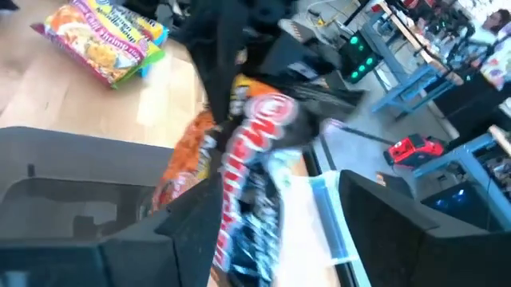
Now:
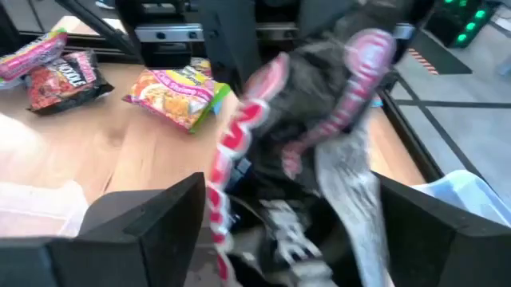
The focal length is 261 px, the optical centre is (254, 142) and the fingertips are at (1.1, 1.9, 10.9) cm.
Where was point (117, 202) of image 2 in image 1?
[27, 137]
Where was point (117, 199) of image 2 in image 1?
[25, 134]
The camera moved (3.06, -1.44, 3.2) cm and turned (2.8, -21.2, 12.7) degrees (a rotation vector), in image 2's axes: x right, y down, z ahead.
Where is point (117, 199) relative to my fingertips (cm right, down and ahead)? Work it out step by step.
In image 1: (25, 134)
Lens distortion: small
With the camera's turn undone = (25, 134) rotated by (-2.8, 21.2, -12.7) degrees = (162, 178)
Shift in x = 162 - 117 = 45 px
Pixels from centre = 162 - 254 = -92 px
Depth = (focal length × move right - pixels from centre × move ahead) / shift = (261 × 3.06 - (-92) × 3.2) / 45 = (798.66 - (-294.4)) / 45 = 1093.06 / 45 = 24.3 cm
Right of the camera ≈ -12.9 cm
Down from the camera ≈ 5.4 cm
Offset = (right, down, depth) - fingertips = (-12.9, 5.4, 24.3) - (1.1, 1.9, 10.9) = (-14.0, 3.5, 13.4) cm
Would closing now pinch that exact spot? no
